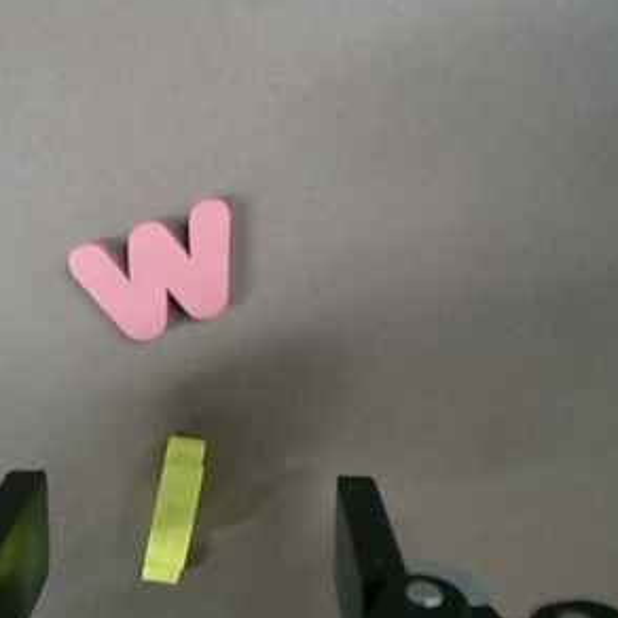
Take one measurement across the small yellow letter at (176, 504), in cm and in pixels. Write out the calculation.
Physical size ≈ 3.3 cm
Opposite edges: (161, 582), (190, 437)
Size in pixels = √((190 − 161)² + (582 − 437)²) = 148 px
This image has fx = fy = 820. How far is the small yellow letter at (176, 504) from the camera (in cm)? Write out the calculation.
Distance = focal length × physical size ÷ size in pixels = 820 × 3.3 ÷ 148 = 18.3 cm
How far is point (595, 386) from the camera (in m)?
0.185
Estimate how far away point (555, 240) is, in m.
0.182
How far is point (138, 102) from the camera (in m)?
0.178
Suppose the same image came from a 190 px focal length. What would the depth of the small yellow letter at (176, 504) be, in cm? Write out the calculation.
Distance = focal length × physical size ÷ size in pixels = 190 × 3.3 ÷ 148 = 4.2 cm
